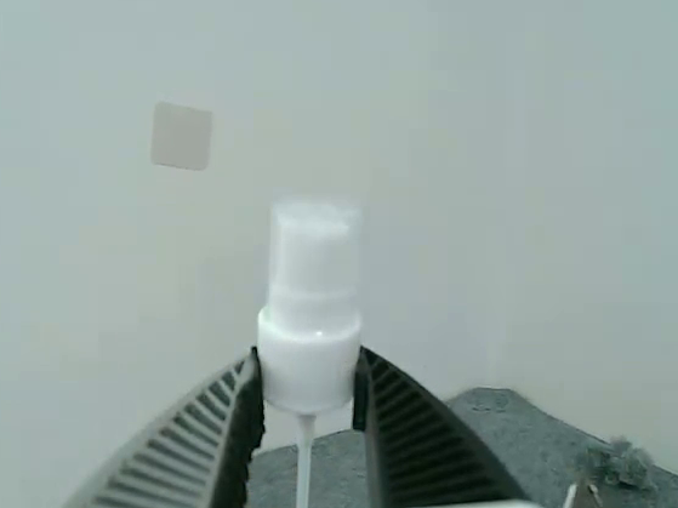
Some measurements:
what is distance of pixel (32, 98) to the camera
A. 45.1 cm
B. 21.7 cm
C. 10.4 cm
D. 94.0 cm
A
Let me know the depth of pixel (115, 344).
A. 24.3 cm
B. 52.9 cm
B
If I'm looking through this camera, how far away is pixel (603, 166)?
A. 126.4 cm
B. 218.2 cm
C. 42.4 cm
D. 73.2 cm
D
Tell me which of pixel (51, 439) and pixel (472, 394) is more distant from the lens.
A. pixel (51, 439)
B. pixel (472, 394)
B
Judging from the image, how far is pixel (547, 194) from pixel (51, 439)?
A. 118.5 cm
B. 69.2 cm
B
